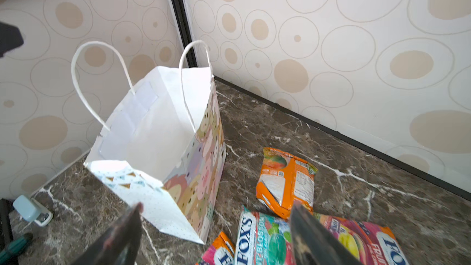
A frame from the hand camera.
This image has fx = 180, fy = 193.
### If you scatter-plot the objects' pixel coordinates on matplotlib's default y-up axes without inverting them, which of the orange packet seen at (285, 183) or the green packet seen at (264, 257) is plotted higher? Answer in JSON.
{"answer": "the green packet"}

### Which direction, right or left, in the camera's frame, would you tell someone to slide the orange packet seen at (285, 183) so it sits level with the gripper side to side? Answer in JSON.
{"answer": "left"}

